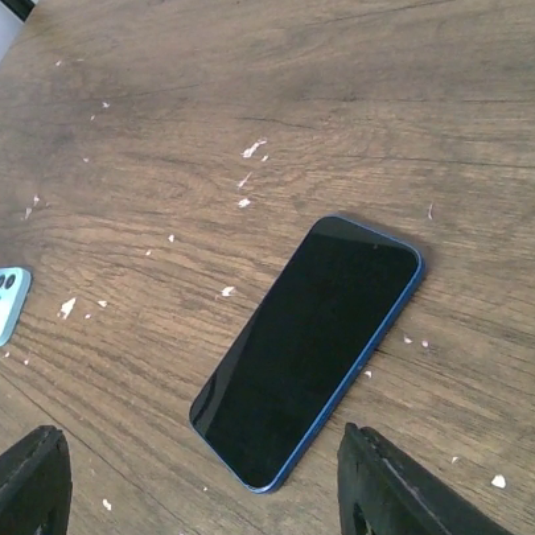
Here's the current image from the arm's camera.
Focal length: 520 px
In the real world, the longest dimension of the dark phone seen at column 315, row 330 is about 146mm.
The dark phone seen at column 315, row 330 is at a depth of 273mm.
